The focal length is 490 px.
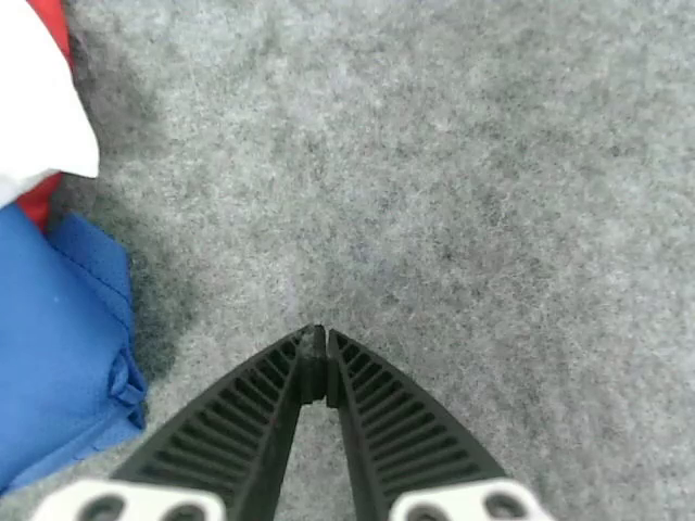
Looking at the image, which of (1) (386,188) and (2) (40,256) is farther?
(1) (386,188)

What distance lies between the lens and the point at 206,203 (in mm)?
142

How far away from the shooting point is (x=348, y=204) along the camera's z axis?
0.461 feet

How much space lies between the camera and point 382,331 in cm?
13.7

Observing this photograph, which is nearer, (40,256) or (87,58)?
(40,256)

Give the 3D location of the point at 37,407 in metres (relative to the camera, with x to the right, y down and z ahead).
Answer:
(-0.070, 0.032, 0.106)

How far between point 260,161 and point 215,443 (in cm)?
8.3

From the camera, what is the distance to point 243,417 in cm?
9.2

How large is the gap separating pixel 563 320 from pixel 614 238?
1.08 inches

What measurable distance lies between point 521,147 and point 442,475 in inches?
3.83

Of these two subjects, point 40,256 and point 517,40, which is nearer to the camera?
point 40,256

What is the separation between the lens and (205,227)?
0.463 ft

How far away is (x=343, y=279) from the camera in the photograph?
0.138 metres

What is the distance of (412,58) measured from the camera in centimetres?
14.4

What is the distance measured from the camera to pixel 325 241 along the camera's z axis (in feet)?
0.458

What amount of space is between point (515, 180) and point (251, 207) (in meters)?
0.076

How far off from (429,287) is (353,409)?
5.1 centimetres

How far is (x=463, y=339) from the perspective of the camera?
13.6cm

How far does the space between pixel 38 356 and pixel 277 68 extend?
0.098 metres

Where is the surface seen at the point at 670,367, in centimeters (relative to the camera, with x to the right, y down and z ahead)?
(8.5, 2.9, 13.4)

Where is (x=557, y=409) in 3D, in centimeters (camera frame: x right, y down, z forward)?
(5.4, 4.0, 13.4)
